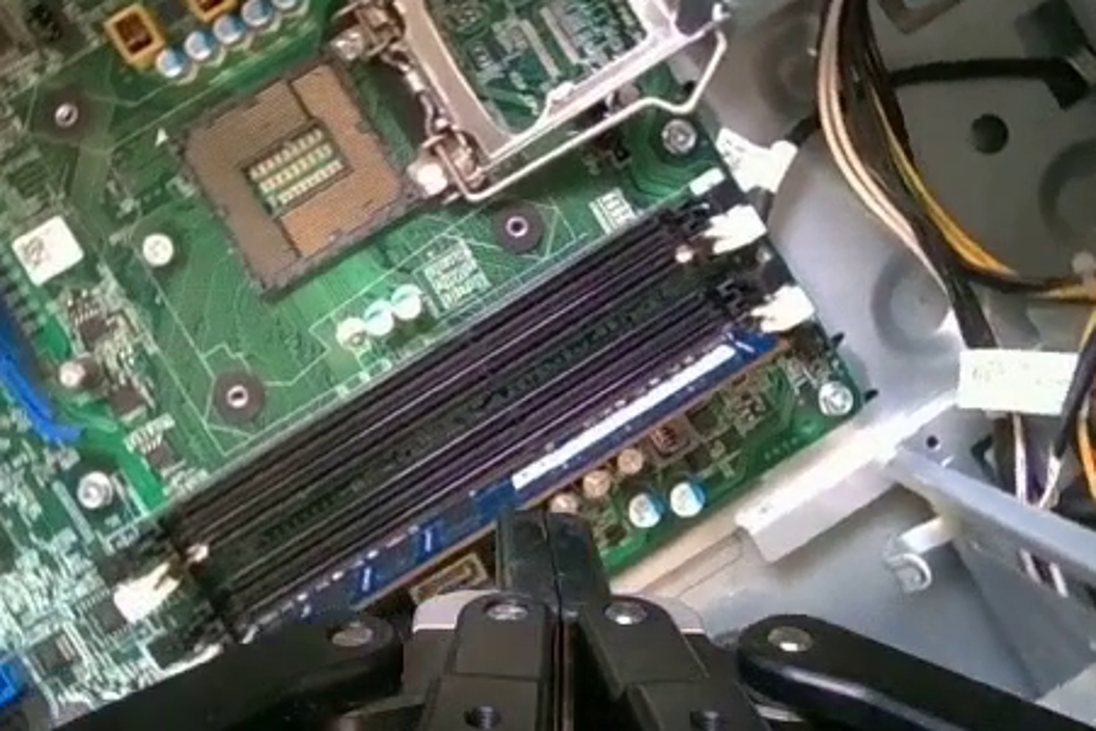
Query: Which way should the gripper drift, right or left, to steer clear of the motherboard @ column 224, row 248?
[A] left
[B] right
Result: [B]
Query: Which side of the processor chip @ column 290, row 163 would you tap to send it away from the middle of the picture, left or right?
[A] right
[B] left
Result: [A]
